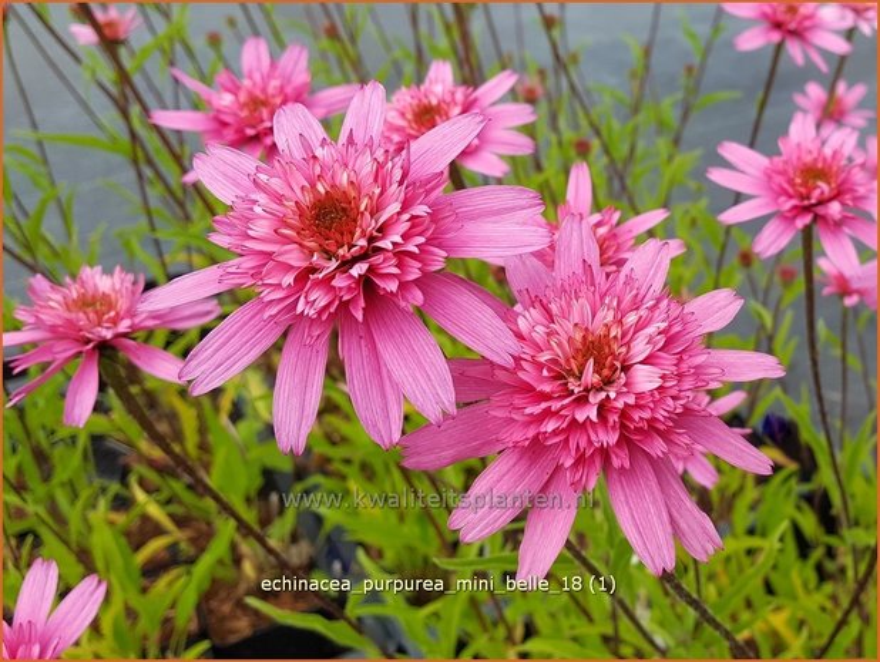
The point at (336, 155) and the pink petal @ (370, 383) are 51 mm apart.
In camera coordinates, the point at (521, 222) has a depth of 249 mm.
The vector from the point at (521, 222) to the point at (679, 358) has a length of 44 mm.
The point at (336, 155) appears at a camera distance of 259 mm.
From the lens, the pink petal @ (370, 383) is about 253 mm away.
